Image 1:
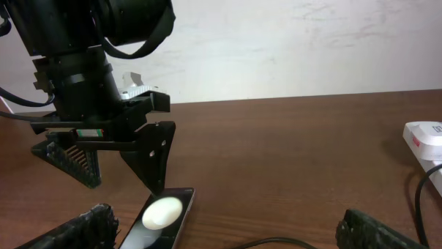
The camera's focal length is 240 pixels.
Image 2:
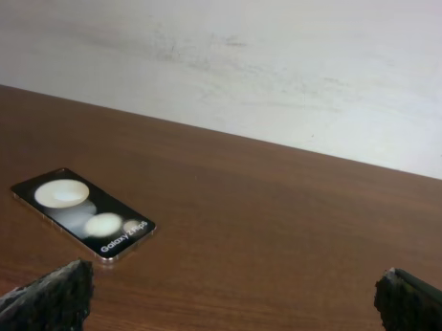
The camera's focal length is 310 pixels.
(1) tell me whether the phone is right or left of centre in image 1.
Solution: left
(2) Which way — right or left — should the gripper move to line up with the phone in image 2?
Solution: left
